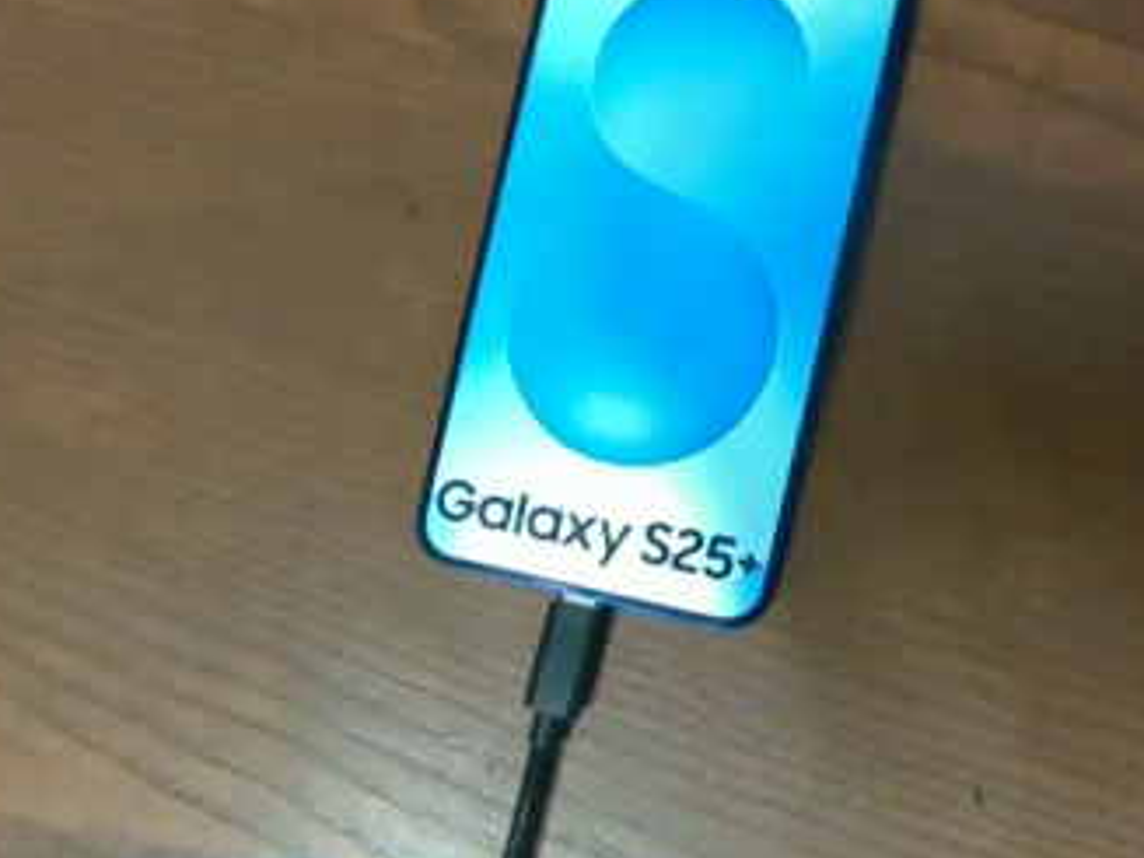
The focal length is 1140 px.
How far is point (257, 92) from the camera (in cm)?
25.9
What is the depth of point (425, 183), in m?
0.25
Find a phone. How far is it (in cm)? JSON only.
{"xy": [687, 169], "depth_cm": 23.1}
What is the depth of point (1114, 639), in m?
0.22
